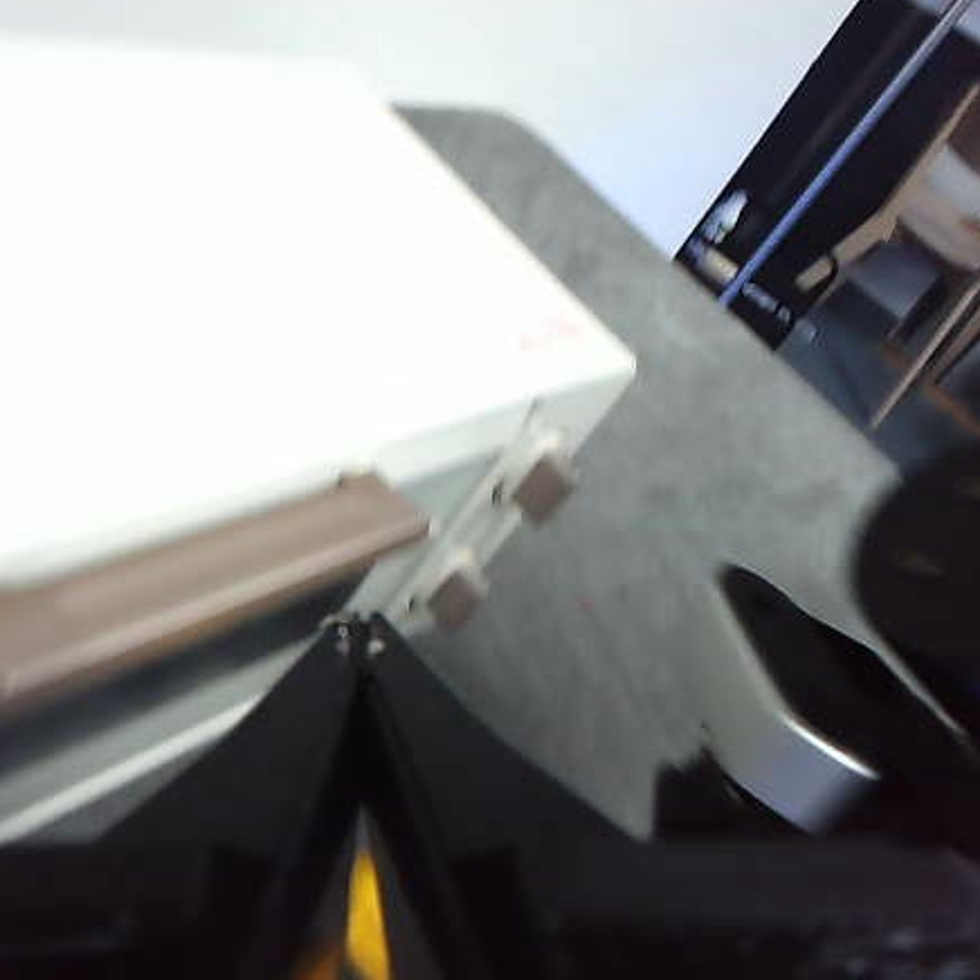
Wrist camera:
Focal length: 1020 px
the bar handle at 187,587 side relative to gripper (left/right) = left
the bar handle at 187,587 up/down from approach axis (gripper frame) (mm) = down: 50
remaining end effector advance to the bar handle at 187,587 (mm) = 116
